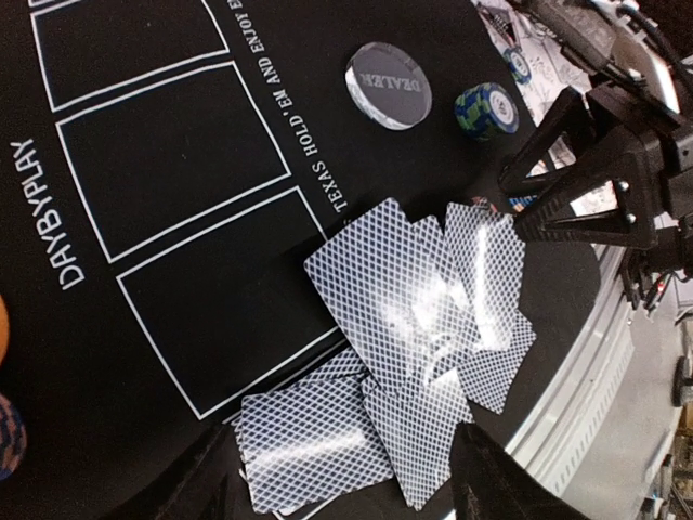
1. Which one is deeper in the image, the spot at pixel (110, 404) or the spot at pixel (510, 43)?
spot at pixel (510, 43)
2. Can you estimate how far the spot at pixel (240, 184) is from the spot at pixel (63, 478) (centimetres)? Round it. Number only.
16
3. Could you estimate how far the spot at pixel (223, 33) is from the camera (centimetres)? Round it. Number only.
17
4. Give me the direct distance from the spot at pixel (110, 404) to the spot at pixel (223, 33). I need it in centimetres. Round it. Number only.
19
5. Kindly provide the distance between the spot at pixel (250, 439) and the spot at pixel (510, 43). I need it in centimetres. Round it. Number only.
40
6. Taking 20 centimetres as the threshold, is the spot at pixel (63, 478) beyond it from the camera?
no
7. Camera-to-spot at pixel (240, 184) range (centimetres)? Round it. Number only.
16
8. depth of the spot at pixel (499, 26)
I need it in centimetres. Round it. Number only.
31
